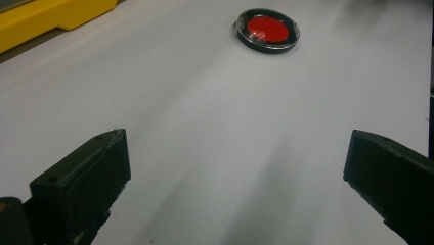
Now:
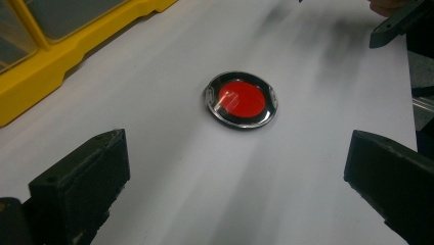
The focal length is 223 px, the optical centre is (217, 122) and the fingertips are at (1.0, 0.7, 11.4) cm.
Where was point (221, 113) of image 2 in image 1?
[250, 37]
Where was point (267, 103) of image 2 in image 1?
[290, 33]
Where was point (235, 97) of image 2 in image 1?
[262, 27]
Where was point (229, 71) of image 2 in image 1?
[257, 8]
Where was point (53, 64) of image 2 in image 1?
out of view
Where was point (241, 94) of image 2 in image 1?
[266, 25]
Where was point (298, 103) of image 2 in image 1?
[318, 40]
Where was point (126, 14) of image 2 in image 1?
out of view
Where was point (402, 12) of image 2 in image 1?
out of view
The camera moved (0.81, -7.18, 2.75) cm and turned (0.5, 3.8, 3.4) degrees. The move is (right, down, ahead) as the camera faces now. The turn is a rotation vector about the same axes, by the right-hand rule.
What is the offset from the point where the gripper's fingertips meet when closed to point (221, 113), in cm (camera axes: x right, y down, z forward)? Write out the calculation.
Match in image 1: (250, 37)
Lens distortion: small
Corrected for the turn = (250, 37) rotated by (-0.5, -3.8, -3.4) degrees = (230, 38)
Parallax in y = 38 - 113 = -75 px
Pixels from centre = 38 - 122 = -84 px
Depth = (focal length × move down - pixels from centre × move ahead) / parallax = (223 × (-7.18) - (-84) × 2.75) / (-75) = (-1601.14 - (-231)) / (-75) = -1370.14 / (-75) = 18.3 cm
Right of the camera = (x - centre x) × depth / focal length = (221 - 217) × 18.3 / 223 = 0.3 cm
Down from the camera = (y - centre y) × depth / focal length = (113 - 122) × 18.3 / 223 = -0.7 cm
From the fingertips = (right, down, depth) - fingertips = (0.3, -0.7, 18.3) - (1.0, 0.7, 11.4) = (-0.7, -1.4, 6.9) cm
Between the fingers? no
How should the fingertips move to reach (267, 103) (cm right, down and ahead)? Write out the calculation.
Match in image 1: (290, 33)
Lens distortion: small
Corrected for the turn = (290, 33) rotated by (-0.5, -3.8, -3.4) degrees = (269, 33)
Parallax in y = 33 - 103 = -70 px
Pixels from centre = 33 - 122 = -89 px
Depth = (focal length × move down - pixels from centre × move ahead) / parallax = (223 × (-7.18) - (-89) × 2.75) / (-70) = (-1601.14 - (-244.75)) / (-70) = -1356.39 / (-70) = 19.4 cm
Right of the camera = (x - centre x) × depth / focal length = (267 - 217) × 19.4 / 223 = 4.3 cm
Down from the camera = (y - centre y) × depth / focal length = (103 - 122) × 19.4 / 223 = -1.7 cm
From the fingertips = (right, down, depth) - fingertips = (4.3, -1.7, 19.4) - (1.0, 0.7, 11.4) = (3.3, -2.4, 8.0) cm
Between the fingers? no
